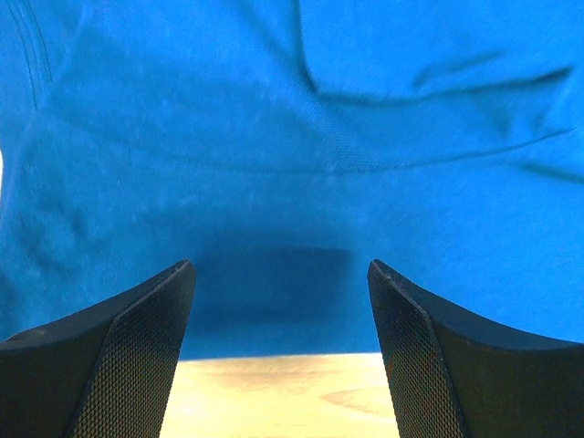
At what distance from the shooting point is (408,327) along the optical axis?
9.9 cm

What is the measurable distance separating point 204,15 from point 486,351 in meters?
0.15

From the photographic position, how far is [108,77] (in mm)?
141

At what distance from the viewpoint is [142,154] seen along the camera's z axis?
147 mm

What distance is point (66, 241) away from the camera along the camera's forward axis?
0.502 feet

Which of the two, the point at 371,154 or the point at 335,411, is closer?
the point at 371,154

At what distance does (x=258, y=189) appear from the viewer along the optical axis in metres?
0.15

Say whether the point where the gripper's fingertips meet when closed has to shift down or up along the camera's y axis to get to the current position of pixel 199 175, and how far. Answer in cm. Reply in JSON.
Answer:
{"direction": "up", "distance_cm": 3.9}

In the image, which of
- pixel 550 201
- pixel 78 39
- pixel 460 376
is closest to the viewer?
pixel 460 376

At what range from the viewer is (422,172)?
15.6 cm

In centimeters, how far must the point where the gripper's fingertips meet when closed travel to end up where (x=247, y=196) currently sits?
3.3

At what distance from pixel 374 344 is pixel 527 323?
0.08m

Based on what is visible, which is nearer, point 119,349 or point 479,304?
point 119,349

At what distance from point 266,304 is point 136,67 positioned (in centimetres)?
11.4

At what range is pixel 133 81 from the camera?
0.466ft

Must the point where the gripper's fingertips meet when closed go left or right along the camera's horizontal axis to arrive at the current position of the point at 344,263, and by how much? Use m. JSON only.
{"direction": "right", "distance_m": 0.029}

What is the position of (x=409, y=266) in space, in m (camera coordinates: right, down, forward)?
(0.053, 0.020, 0.165)

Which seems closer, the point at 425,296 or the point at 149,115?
the point at 425,296

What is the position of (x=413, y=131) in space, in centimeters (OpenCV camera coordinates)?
(5.1, -3.9, 15.1)

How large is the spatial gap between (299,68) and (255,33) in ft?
0.07

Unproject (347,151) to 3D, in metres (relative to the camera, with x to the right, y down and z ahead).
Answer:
(0.022, -0.030, 0.151)

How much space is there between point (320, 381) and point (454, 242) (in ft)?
0.31

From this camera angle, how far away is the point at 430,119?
0.15 meters

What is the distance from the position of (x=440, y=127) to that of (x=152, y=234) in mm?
131

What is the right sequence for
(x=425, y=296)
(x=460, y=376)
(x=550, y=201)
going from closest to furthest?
(x=460, y=376) → (x=425, y=296) → (x=550, y=201)

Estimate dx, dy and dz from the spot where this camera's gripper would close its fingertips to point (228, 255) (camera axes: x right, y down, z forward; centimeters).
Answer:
(-2.3, -0.4, 0.8)

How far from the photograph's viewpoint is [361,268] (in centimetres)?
16.3
